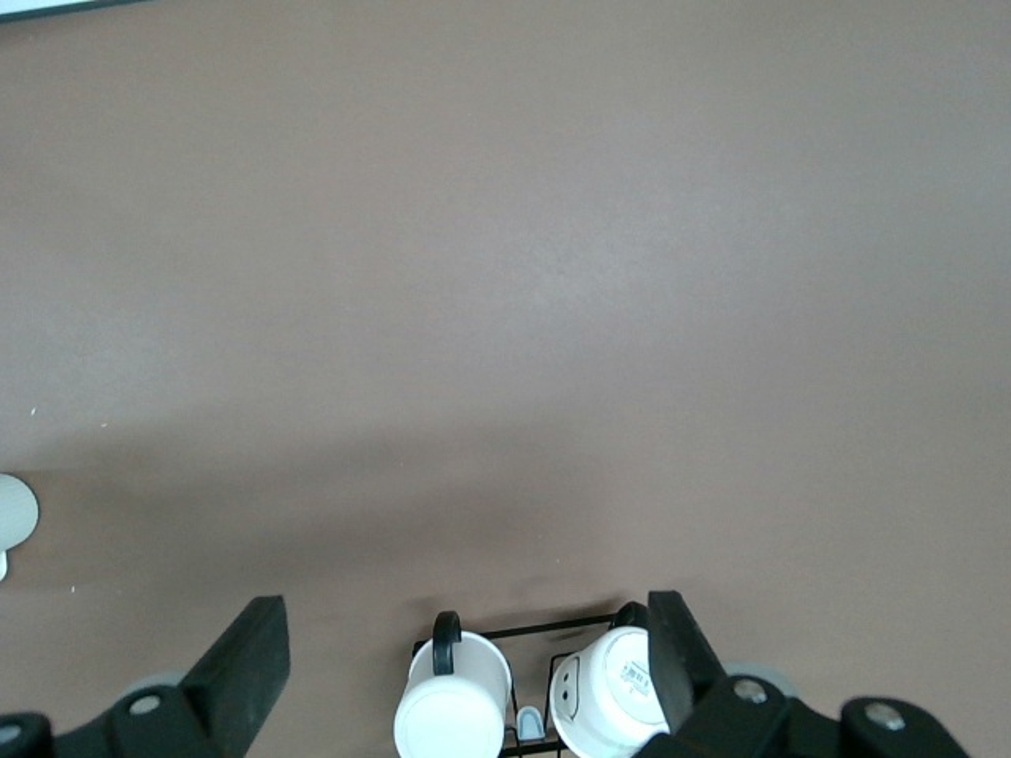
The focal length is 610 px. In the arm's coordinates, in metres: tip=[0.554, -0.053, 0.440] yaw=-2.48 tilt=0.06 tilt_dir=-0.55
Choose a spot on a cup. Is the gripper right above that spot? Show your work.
Cup: pixel (451, 711)
Where the gripper would land: (504, 417)
Error right in the picture ≈ -0.042 m
Error up in the picture ≈ -0.210 m
Picture right, in the arm's axes = (cos(yaw), sin(yaw)) = (cos(-2.48), sin(-2.48)) = (-0.789, -0.614)
Picture up, in the arm's axes = (-sin(yaw), cos(yaw)) = (0.614, -0.789)
Move = error right × picture right + error up × picture up = -0.042 × (-0.789, -0.614) + (-0.210) × (0.614, -0.789) = (-0.096, 0.191) m
New position = tip + move = (0.554, -0.053) + (-0.096, 0.191) = (0.458, 0.138) m
Length of the move = √((-0.096)² + 0.191²) = 0.214 m
Lined up (within 0.02 m)? 0.214 ≥ 0.02, so no
